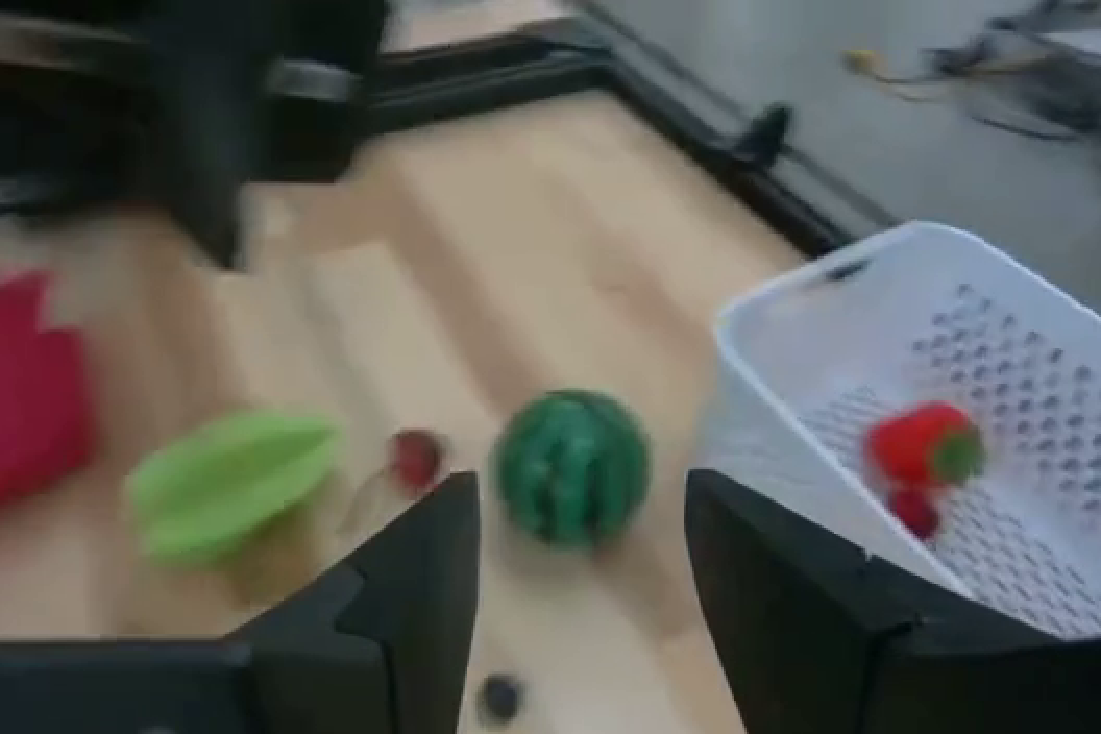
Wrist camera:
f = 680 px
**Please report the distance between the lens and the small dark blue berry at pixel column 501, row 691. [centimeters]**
I'd say 23.2 cm.

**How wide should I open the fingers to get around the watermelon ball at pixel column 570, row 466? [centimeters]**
5.7 cm

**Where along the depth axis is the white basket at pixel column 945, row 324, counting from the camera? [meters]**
Looks like 0.314 m.

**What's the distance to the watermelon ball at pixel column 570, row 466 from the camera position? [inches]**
Around 9.5 in.

